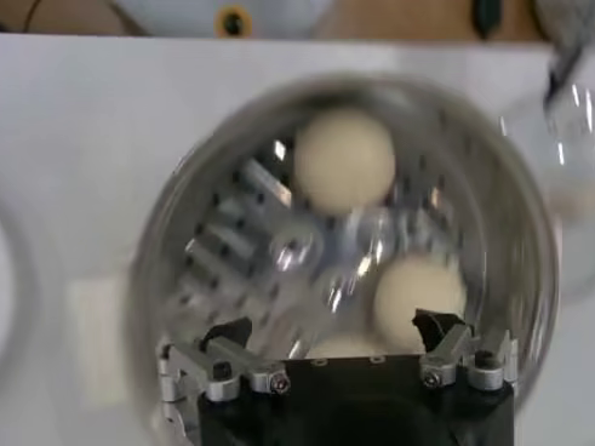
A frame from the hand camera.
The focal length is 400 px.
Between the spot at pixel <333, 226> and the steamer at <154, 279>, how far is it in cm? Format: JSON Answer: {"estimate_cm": 13.9}
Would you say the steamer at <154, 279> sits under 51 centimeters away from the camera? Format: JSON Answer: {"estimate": true}
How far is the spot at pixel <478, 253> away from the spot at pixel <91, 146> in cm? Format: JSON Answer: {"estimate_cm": 38.6}
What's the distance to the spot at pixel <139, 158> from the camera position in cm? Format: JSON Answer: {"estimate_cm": 42.3}
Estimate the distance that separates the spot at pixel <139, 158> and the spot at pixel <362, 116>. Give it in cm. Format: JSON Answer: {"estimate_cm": 25.0}
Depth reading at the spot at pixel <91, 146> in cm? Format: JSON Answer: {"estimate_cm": 41.0}
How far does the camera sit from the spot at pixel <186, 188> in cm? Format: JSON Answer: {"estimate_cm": 27.7}
